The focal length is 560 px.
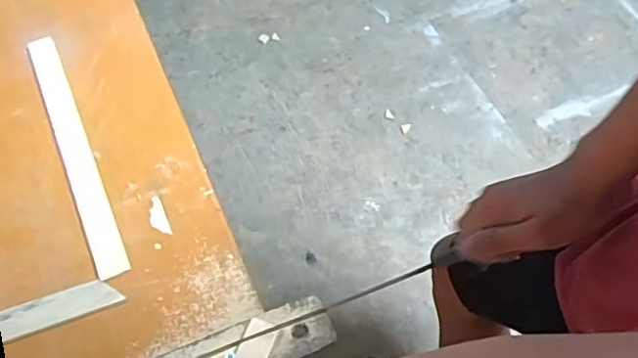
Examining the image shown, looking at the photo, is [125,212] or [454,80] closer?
[125,212]

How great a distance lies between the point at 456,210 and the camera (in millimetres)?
1431

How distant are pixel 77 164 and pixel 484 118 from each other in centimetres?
123.8

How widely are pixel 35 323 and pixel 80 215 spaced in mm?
107

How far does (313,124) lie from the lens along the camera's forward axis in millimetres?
1541

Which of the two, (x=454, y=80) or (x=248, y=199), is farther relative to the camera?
(x=454, y=80)

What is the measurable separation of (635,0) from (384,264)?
124.0 centimetres

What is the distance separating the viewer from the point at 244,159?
4.783ft

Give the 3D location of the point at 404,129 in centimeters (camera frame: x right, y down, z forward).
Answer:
(23.4, -13.5, 153.7)

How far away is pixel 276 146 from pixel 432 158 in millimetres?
419

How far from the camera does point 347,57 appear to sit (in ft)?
5.409

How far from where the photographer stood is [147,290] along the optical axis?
0.507 metres

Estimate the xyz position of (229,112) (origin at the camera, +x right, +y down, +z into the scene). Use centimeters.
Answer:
(-24.4, -18.0, 153.5)

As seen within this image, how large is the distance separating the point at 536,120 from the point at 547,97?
0.297ft

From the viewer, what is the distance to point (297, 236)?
137.5 cm

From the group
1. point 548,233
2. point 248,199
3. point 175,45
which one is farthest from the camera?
point 175,45

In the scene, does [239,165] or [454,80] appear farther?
[454,80]

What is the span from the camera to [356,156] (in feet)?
4.904

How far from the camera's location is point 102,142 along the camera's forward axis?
572 millimetres

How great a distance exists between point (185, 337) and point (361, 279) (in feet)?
2.901

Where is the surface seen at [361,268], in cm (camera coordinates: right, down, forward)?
(10.3, 21.6, 135.7)

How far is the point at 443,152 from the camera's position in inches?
59.59

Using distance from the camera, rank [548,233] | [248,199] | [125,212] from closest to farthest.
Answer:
1. [548,233]
2. [125,212]
3. [248,199]
